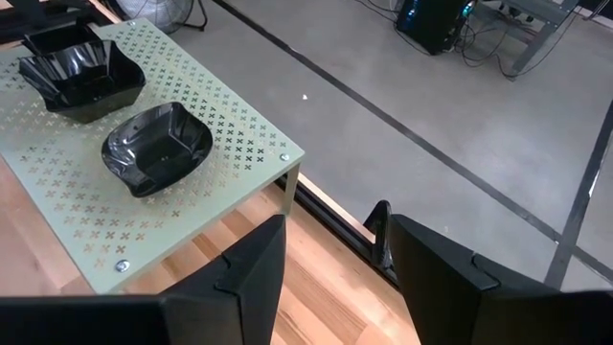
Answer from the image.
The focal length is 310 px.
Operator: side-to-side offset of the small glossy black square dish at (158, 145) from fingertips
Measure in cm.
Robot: left: 15.8 centimetres
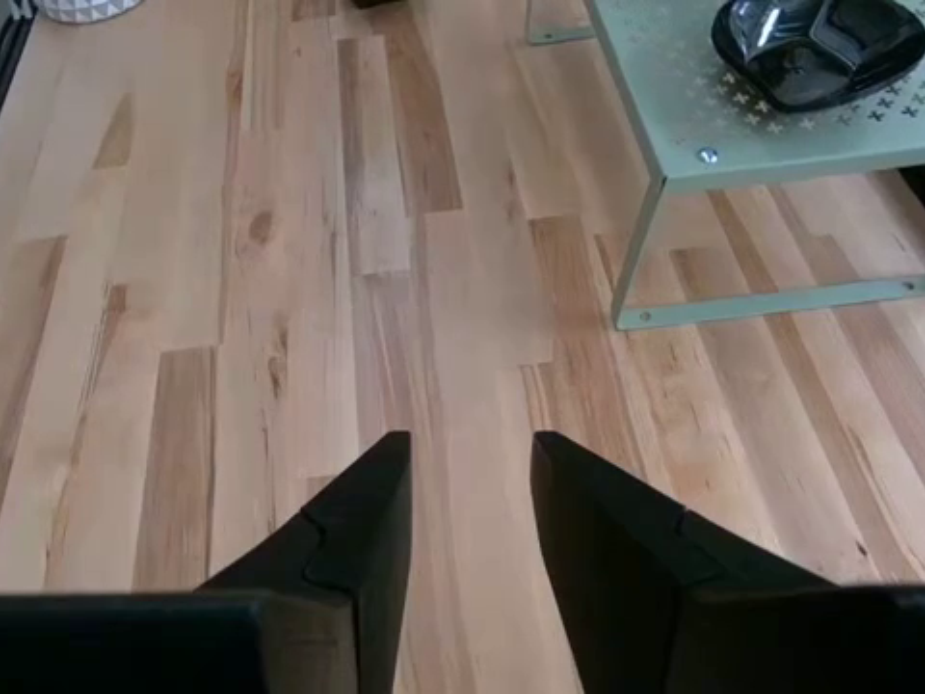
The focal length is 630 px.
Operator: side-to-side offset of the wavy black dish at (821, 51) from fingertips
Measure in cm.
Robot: right: 17.5 centimetres
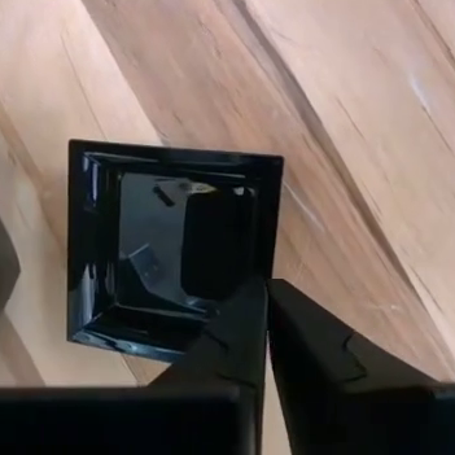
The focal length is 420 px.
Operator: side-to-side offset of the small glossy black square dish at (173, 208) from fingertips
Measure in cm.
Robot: left: 2.7 centimetres
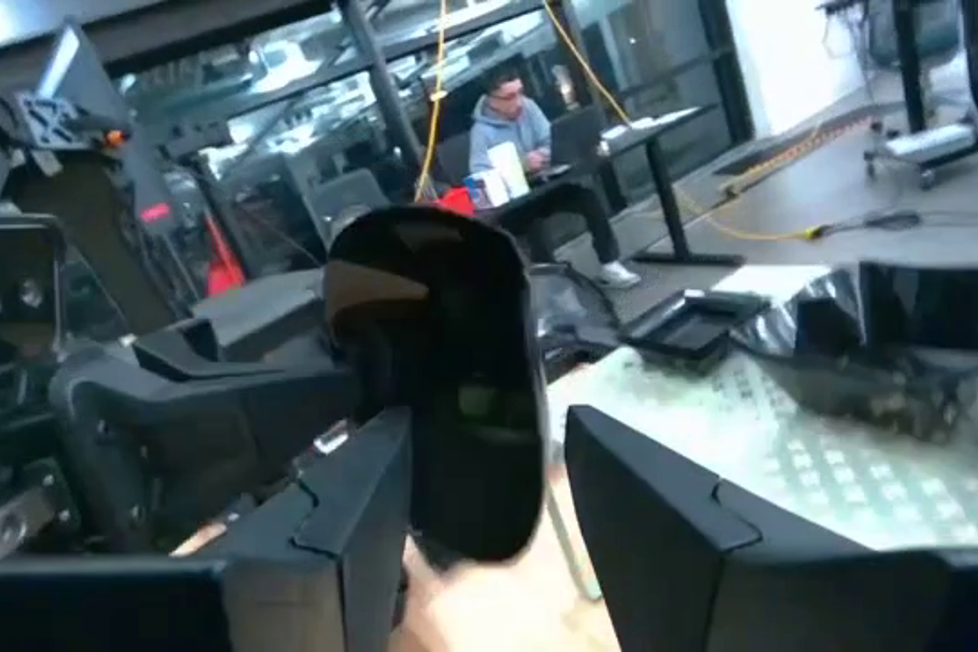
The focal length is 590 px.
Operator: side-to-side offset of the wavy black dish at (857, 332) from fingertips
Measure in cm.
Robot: right: 18.1 centimetres
